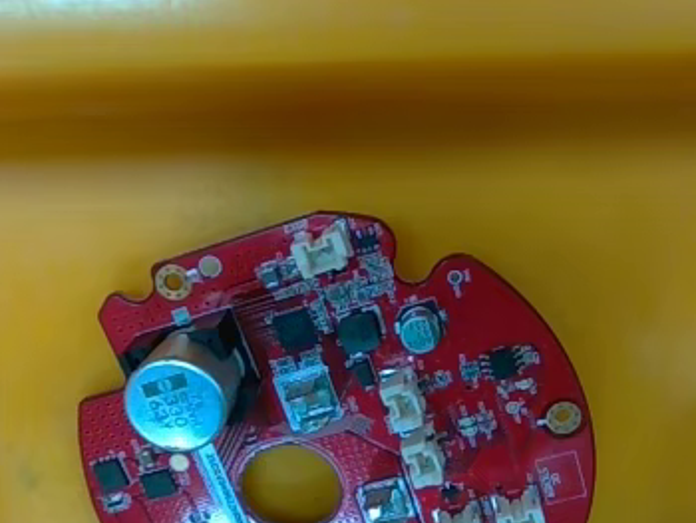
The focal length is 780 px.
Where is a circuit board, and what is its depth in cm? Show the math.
Pixel: (454, 438)
Opposite edges: (90, 490), (582, 393)
Size in the image = √((582 - 90)² + (490 - 393)²) = 501 px
True size ≈ 9.0 cm
Depth = focal length × true size / size in the image = 780 × 9.0 / 501 = 14.0 cm
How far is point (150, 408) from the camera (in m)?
0.12
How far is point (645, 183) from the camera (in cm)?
13.8
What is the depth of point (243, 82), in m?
0.13
